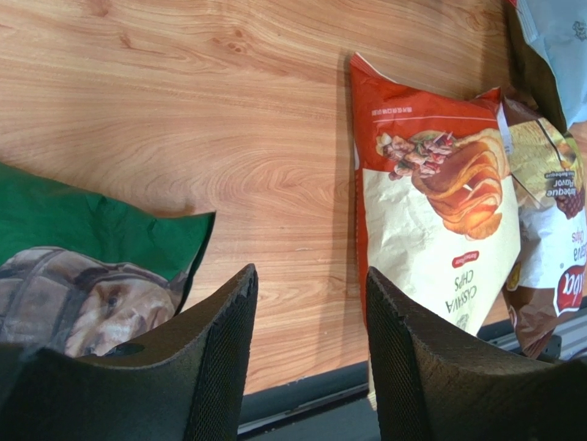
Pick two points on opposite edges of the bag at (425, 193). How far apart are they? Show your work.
Physical size ≈ 14.3 cm
Edge pixels: (357, 196), (513, 190)
Size in the image = √((513 − 357)² + (196 − 190)²) = 156 px
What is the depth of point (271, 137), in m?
0.312
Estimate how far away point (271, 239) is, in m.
0.322
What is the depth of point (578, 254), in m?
0.422
